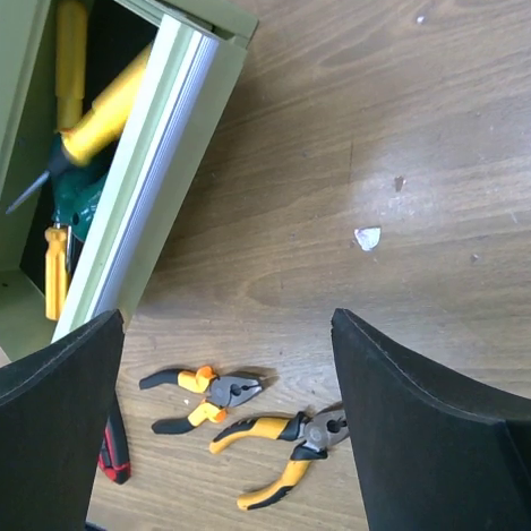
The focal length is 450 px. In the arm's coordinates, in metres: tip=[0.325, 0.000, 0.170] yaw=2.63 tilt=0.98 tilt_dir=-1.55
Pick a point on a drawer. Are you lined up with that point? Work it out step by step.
Drawer: at (197, 54)
Where the gripper would land if lowered straight down: (387, 276)
Gap right in the picture ≈ -0.032 m
Gap up in the picture ≈ 0.101 m
Picture right, in the arm's axes = (cos(yaw), sin(yaw)) = (cos(2.63), sin(2.63)) = (-0.872, 0.490)
Picture up, in the arm's axes = (-sin(yaw), cos(yaw)) = (-0.490, -0.872)
Move = gap right × picture right + gap up × picture up = -0.032 × (-0.872, 0.490) + 0.101 × (-0.490, -0.872) = (-0.022, -0.104) m
New position = tip + move = (0.325, 0.000) + (-0.022, -0.104) = (0.303, -0.104) m
Length of the move = √((-0.022)² + (-0.104)²) = 0.106 m
Lined up (within 0.02 m)? 0.106 ≥ 0.02, so no
